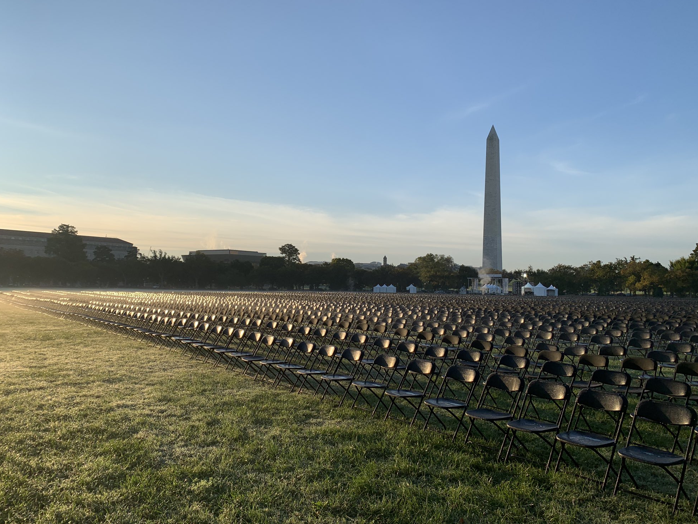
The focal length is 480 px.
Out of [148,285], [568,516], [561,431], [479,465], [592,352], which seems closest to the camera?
[568,516]

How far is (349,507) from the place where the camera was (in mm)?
3507

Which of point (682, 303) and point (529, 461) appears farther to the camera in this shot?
point (682, 303)

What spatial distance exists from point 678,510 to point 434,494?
5.88 ft

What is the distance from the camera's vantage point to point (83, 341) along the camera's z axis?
12.2m

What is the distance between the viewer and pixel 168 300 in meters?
26.0

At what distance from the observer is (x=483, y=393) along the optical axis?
5.17 m

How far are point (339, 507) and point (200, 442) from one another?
1912 mm

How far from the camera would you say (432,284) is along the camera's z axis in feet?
255

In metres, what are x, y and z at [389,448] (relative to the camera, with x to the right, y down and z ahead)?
(0.39, 1.84, 4.69)

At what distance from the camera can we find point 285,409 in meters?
6.09

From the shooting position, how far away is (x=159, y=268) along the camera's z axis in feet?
236

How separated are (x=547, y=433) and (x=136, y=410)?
16.0ft

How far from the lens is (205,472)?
407cm

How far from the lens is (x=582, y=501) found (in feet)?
12.1

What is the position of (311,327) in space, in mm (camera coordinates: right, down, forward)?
(-896, 1587, 11476)

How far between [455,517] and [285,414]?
291 centimetres

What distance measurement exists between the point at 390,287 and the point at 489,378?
61.2 metres

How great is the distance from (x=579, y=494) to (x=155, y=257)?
78.9m

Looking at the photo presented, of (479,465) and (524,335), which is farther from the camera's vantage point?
(524,335)

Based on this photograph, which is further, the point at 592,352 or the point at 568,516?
the point at 592,352

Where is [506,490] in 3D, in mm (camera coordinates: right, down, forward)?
(1248, 1804, 3770)

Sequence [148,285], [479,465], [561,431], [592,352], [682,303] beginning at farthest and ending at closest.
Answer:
1. [148,285]
2. [682,303]
3. [592,352]
4. [561,431]
5. [479,465]
